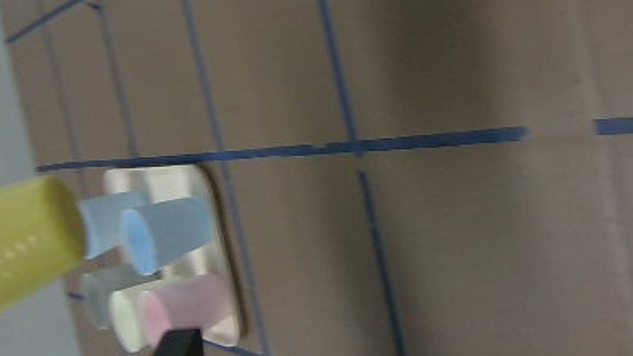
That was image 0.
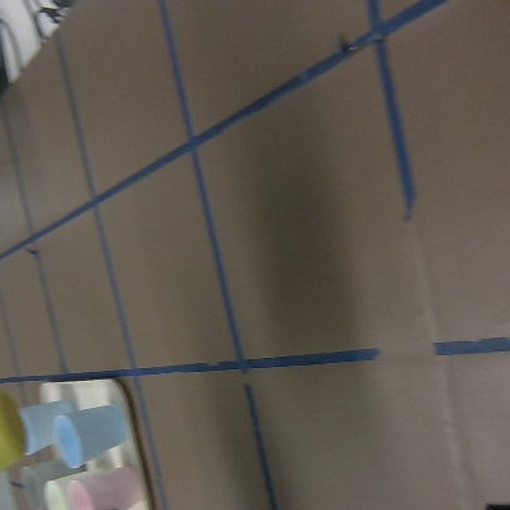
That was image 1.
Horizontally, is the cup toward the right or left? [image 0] left
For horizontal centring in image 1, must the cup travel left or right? right
